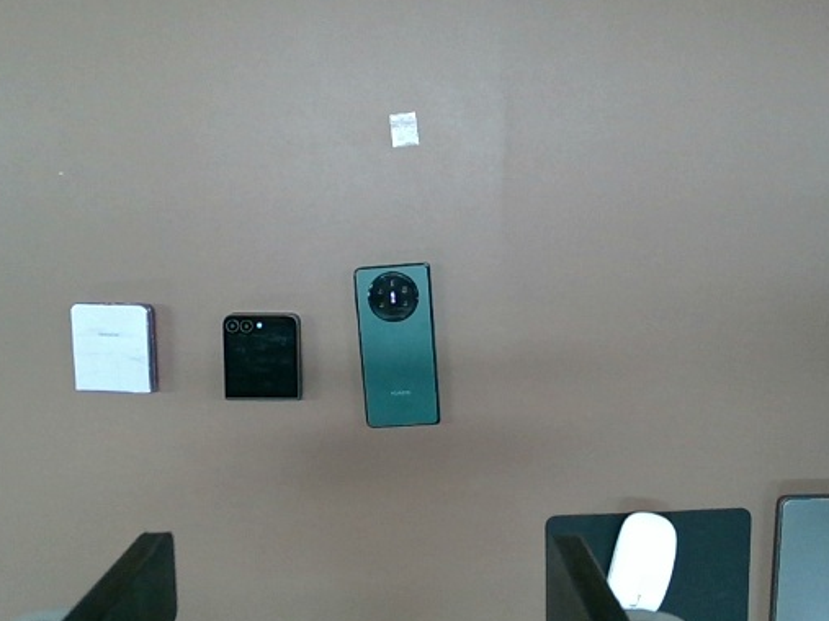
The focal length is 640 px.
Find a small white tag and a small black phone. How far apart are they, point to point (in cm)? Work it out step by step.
Small white tag: pixel (403, 123), depth ~ 58.6 cm
Small black phone: pixel (260, 342), depth ~ 60.6 cm
Gap in the image plane ~ 24.5 cm
Depth gap = 60.6 - 58.6 = 2.0 cm
Total distance = sqrt(gap in the image plane**2 + depth gap**2) = sqrt(24.5**2 + 2.0**2) = 24.6 cm
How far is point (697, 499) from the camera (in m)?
0.633
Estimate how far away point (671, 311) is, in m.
0.608
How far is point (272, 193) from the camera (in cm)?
59.7
